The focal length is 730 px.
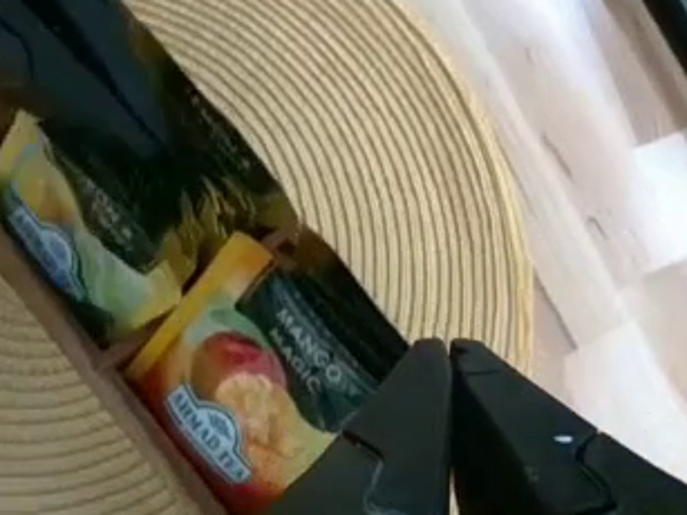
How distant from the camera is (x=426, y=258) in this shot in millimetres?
289

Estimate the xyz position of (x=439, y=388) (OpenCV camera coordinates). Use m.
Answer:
(0.012, 0.016, 0.086)

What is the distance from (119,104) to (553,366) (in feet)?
0.64

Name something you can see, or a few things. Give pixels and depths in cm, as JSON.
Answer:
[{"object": "yellow-green sachets", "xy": [162, 173], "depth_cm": 19.5}]

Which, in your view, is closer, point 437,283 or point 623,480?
point 623,480

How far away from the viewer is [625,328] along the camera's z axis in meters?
0.30

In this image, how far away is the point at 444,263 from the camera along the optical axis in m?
0.29

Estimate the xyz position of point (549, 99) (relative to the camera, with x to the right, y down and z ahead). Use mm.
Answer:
(94, -72, 326)

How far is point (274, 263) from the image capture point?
0.621 feet

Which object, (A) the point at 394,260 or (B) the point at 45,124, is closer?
(B) the point at 45,124

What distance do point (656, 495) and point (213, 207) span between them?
5.85 inches

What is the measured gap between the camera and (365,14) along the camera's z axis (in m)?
0.32

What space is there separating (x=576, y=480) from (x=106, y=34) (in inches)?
5.55

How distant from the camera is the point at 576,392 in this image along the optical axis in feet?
0.94

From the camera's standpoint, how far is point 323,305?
0.19 metres

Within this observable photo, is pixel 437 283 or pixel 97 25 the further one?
pixel 437 283

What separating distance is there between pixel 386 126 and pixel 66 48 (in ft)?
0.54

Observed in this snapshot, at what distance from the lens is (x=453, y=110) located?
0.31 m
